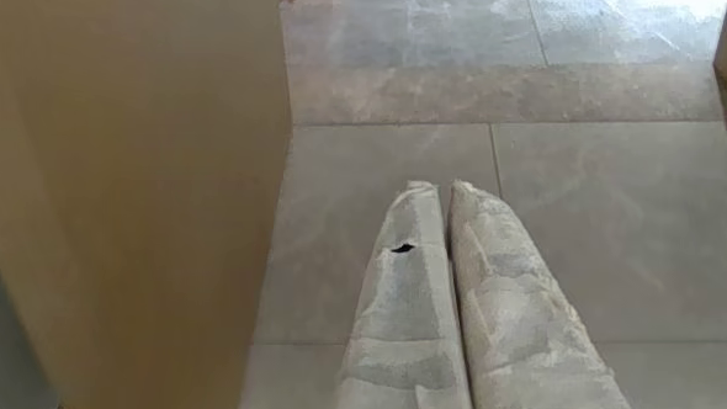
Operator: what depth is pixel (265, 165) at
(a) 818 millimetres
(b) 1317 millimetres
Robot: (b) 1317 millimetres
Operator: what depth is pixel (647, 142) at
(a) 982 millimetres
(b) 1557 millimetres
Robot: (b) 1557 millimetres
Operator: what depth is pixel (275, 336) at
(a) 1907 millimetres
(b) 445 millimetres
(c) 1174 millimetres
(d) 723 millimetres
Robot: (c) 1174 millimetres
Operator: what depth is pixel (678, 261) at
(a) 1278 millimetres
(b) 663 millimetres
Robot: (a) 1278 millimetres
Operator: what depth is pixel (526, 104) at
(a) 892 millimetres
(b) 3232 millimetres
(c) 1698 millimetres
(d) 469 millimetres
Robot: (c) 1698 millimetres
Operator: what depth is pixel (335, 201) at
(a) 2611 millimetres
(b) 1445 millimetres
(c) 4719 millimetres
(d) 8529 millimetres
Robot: (b) 1445 millimetres
